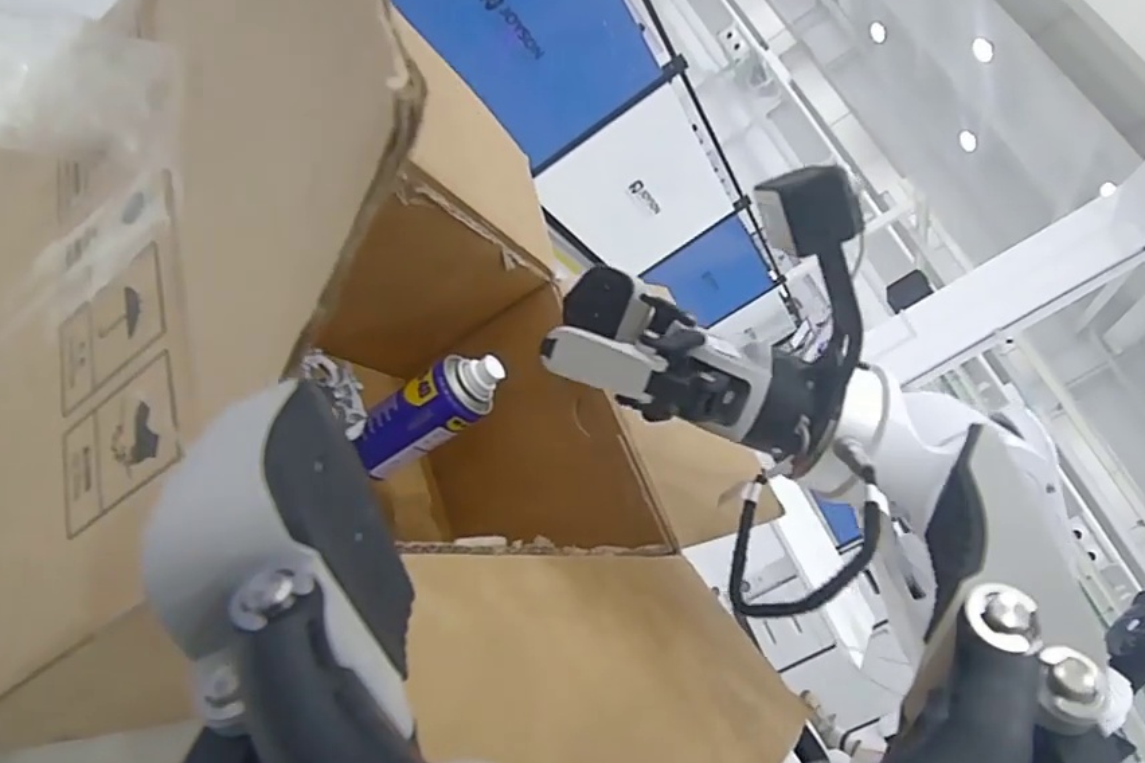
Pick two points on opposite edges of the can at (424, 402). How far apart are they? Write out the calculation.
Physical span ≈ 4.5 cm
Edges: (410, 381), (450, 440)
Span in pixels = √((450 − 410)² + (440 − 381)²) = 71 px
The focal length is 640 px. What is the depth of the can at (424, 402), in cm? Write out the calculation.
Depth = focal length × physical span / span in pixels = 640 × 4.5 / 71 = 40.6 cm
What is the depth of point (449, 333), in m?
0.50
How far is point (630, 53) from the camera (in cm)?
293.4
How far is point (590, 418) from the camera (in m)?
0.46
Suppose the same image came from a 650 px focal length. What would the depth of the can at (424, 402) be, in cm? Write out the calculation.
Depth = focal length × physical span / span in pixels = 650 × 4.5 / 71 = 41.2 cm
